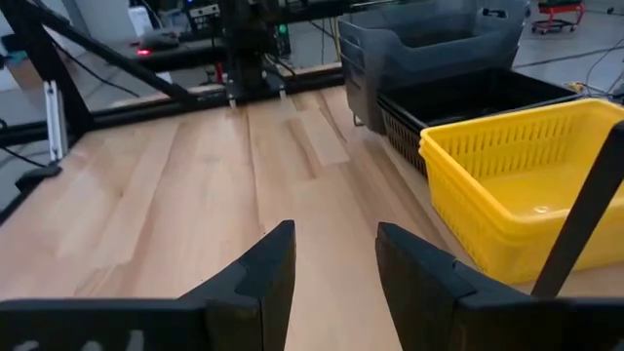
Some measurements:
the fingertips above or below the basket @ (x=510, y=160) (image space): below
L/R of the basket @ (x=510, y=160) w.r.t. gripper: right
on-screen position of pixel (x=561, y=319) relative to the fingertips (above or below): below
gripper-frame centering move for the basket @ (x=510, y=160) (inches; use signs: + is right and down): [6.6, 1.1]
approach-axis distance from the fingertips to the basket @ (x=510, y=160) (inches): 6.7
